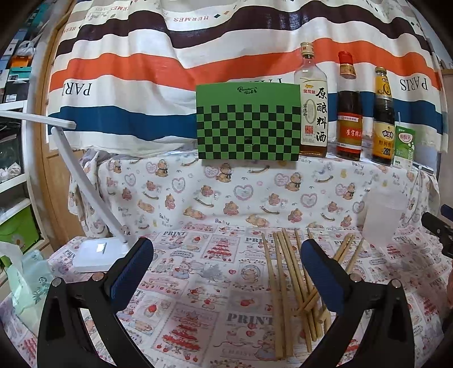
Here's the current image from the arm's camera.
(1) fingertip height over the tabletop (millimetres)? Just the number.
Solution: 110
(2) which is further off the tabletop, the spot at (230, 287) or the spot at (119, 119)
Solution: spot at (119, 119)
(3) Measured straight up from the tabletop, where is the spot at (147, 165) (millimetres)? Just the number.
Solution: 129
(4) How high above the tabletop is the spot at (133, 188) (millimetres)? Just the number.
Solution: 76
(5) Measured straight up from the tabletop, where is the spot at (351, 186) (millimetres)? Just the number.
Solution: 93
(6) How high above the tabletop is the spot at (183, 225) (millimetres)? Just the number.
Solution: 0
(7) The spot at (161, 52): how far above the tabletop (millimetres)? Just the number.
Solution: 373
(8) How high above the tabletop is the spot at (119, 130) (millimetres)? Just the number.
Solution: 213
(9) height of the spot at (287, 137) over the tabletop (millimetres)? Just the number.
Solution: 180
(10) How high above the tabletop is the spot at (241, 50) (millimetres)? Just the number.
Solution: 368
